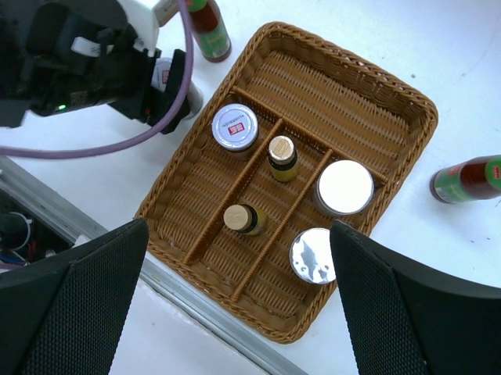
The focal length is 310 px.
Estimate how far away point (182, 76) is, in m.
0.350
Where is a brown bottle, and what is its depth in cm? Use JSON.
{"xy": [473, 180], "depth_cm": 35.3}
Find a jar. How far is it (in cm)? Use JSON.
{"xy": [236, 126], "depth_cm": 40.6}
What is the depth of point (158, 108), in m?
0.372
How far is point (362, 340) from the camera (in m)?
0.105
